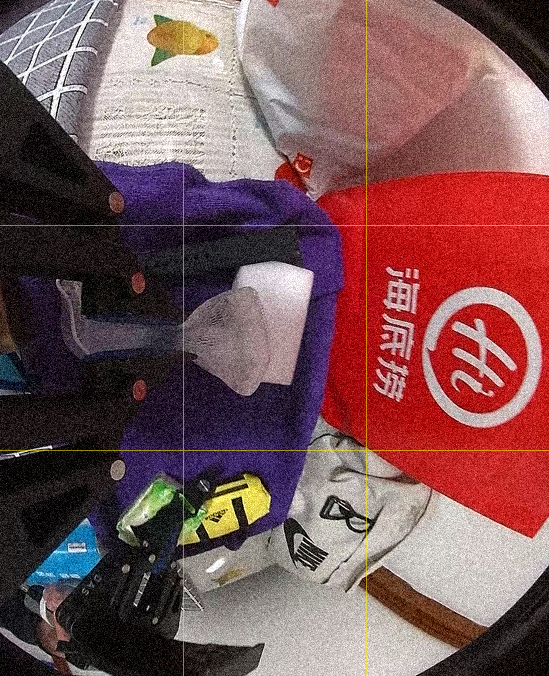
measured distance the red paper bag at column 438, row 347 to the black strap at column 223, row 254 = 14.9 cm.
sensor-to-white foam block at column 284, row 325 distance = 16.6 cm.
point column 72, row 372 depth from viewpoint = 13.4 cm.
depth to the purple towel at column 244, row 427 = 22.5 cm.
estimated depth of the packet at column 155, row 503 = 17.1 cm.
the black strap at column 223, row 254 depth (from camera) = 15.6 cm.
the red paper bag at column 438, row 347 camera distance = 13.4 cm.
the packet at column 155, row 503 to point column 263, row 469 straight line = 11.9 cm.
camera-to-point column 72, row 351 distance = 11.6 cm.
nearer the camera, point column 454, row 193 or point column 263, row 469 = Point column 454, row 193.
